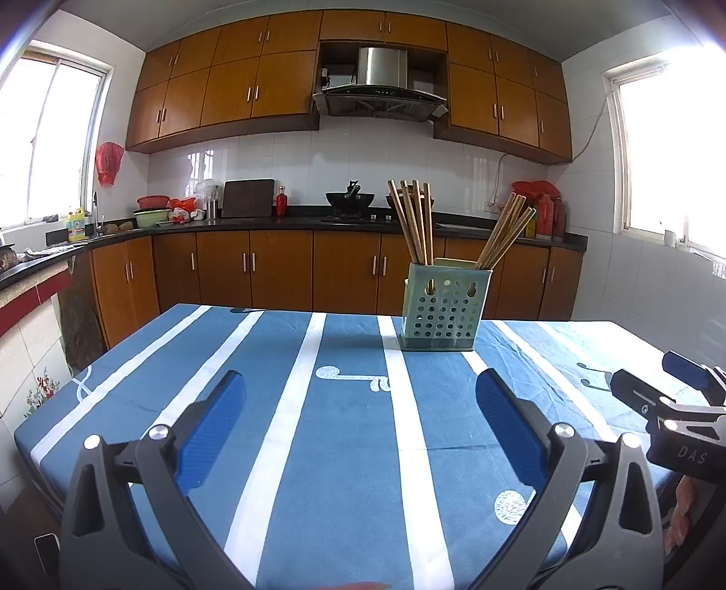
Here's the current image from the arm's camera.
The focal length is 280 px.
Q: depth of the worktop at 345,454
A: approximately 22.5 centimetres
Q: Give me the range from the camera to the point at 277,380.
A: approximately 33.0 centimetres
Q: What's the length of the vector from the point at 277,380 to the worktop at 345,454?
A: approximately 14.4 centimetres
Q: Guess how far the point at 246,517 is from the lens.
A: approximately 14.6 centimetres
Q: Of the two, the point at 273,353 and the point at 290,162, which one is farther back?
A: the point at 290,162
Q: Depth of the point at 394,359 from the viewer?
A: approximately 40.2 centimetres
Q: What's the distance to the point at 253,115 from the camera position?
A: approximately 141.1 centimetres
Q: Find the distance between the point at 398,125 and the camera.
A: approximately 179.0 centimetres
